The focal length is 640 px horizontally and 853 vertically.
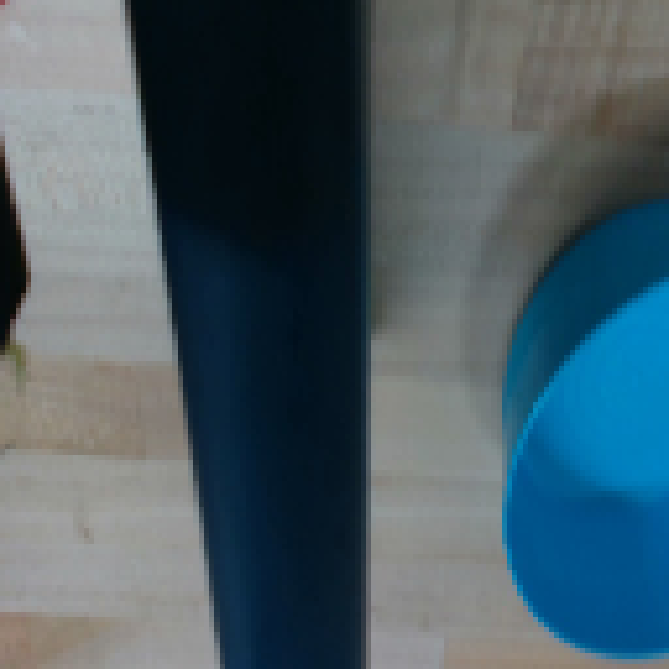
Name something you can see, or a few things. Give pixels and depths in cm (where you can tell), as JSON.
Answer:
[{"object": "blue bowl", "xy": [603, 446], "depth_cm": 23.9}, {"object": "book", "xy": [263, 342]}]

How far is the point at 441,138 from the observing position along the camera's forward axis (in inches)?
7.58

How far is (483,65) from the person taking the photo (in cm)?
18.4

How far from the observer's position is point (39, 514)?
262 mm

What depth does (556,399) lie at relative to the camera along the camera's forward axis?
0.751ft

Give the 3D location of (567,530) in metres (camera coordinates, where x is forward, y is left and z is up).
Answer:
(0.235, -0.084, -0.053)

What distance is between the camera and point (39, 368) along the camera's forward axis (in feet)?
0.759

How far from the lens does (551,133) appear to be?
19.2 centimetres

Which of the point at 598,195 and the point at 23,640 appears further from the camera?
the point at 23,640

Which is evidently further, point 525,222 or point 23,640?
point 23,640

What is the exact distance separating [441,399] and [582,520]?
0.207 feet

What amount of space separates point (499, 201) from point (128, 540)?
179 mm

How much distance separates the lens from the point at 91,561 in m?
0.273

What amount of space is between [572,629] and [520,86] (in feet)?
0.437

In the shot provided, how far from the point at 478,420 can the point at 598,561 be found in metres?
0.057

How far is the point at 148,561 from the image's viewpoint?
0.894ft

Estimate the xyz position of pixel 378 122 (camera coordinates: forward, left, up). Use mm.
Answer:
(191, -13, 46)
